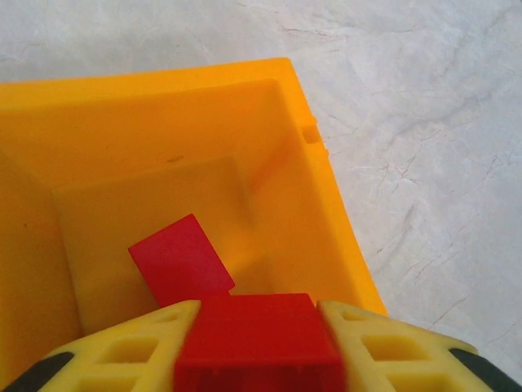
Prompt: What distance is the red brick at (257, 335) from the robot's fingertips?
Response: 2.2 cm.

